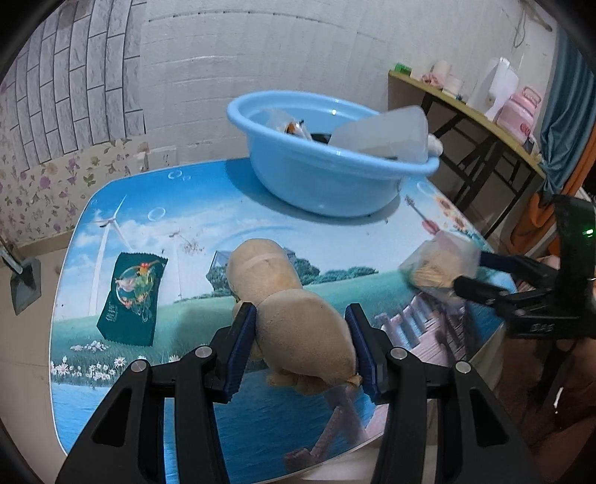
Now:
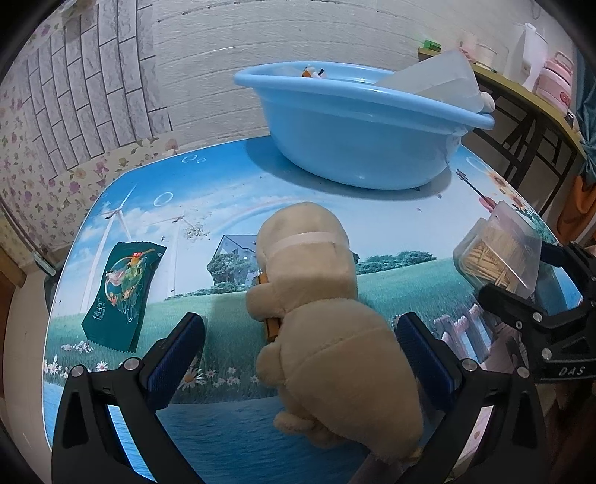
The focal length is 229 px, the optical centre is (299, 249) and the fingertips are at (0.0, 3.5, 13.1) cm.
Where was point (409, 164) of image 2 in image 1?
[362, 199]
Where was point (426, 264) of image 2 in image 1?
[370, 276]
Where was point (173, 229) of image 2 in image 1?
[171, 243]
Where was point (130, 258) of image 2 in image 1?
[138, 268]
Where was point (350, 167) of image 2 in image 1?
[314, 199]
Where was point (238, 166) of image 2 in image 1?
[221, 189]
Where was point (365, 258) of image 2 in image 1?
[324, 271]
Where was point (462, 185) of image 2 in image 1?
[408, 210]
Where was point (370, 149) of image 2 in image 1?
[331, 189]
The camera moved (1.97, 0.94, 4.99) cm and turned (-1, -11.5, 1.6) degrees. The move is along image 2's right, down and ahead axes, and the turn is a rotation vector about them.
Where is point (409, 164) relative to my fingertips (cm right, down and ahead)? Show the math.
In image 1: (362, 199)
Lens distortion: too large to triangulate
Depth by eye ≈ 14.8 cm
Right of the camera ≈ 8.2 cm
Down from the camera ≈ -6.3 cm
From the fingertips = (right, down, depth) - fingertips = (8.2, -6.3, 14.8) - (0.0, 3.5, 13.1) = (8.2, -9.8, 1.7) cm
If I closed now, would that point be between the fingertips? no
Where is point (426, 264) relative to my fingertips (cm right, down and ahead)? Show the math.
In image 1: (370, 276)
Lens distortion: too large to triangulate
Depth by eye ≈ 13.8 cm
Right of the camera ≈ 8.6 cm
Down from the camera ≈ 1.0 cm
From the fingertips = (right, down, depth) - fingertips = (8.6, 1.0, 13.8) - (0.0, 3.5, 13.1) = (8.6, -2.5, 0.7) cm
If I closed now, would that point be between the fingertips? no
